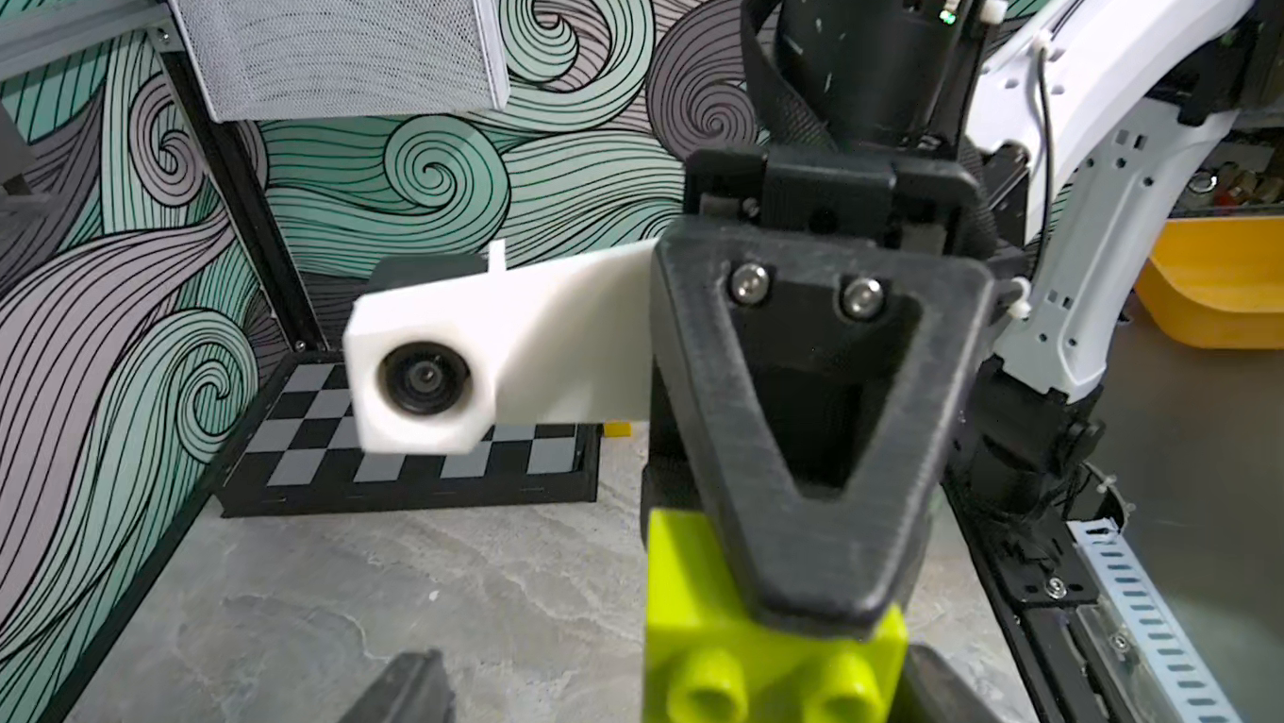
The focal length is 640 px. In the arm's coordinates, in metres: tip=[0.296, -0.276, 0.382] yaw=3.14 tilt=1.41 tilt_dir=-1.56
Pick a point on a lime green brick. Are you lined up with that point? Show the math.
Lime green brick: at (766, 718)
Spot straight below the gripper: (659, 674)
Gap right in the image ≈ 0.014 m
Gap up in the image ≈ -0.010 m
Image right, in the arm's axes = (cos(yaw), sin(yaw)) = (cos(3.14), sin(3.14)) = (-1.000, 0.002)
Image up, in the arm's axes = (-sin(yaw), cos(yaw)) = (-0.002, -1.000)
Move = gap right · image right + gap up · image up = 0.014 · (-1.000, 0.002) + (-0.010) · (-0.002, -1.000) = (-0.014, 0.010) m
Goal = tip + move = (0.296, -0.276) + (-0.014, 0.010) = (0.282, -0.266) m
Distance to move = √((-0.014)² + 0.010²) = 0.017 m
Lined up (within 0.02 m)? 0.017 < 0.02, so yes
